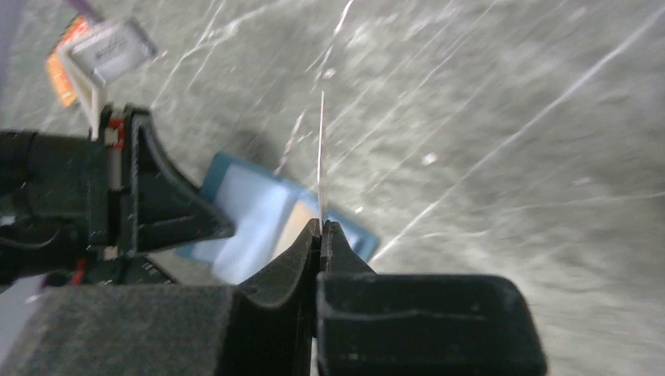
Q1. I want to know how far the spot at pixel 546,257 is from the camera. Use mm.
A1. 224 millimetres.

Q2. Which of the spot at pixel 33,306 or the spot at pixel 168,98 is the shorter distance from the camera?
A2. The spot at pixel 168,98.

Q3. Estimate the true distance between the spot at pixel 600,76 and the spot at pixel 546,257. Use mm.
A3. 121 millimetres.

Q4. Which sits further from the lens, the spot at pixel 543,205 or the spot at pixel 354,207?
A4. The spot at pixel 354,207.

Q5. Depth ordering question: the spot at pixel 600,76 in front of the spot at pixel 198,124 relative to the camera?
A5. Yes.

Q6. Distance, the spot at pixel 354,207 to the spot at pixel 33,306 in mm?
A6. 486 millimetres.

